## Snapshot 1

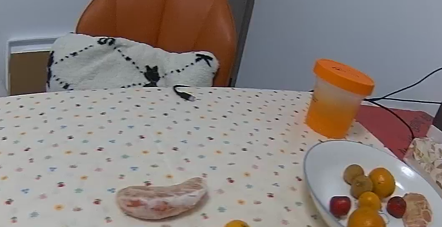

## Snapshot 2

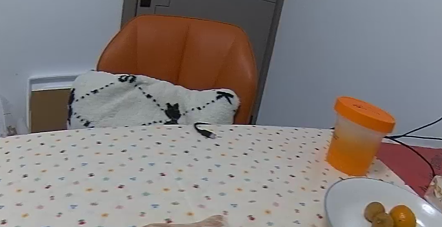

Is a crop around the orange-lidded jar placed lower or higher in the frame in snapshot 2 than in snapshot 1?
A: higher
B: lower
B
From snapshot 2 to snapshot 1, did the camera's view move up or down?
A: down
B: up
A
